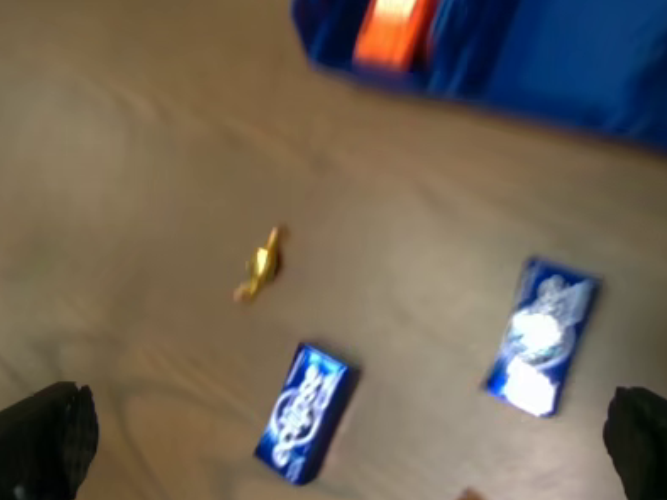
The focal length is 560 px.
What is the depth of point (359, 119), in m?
0.39
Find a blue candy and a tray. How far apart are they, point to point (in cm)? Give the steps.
Blue candy: pixel (539, 338), depth ≈ 28.4 cm
Tray: pixel (664, 26), depth ≈ 31.0 cm
Difference across the image ≈ 18.7 cm
Depth difference = 31.0 - 28.4 = 2.6 cm
Distance = √(difference across the image² + depth difference²) = √(18.7² + 2.6²) = 18.9 cm
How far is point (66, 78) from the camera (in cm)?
53.3
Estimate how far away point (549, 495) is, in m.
0.29
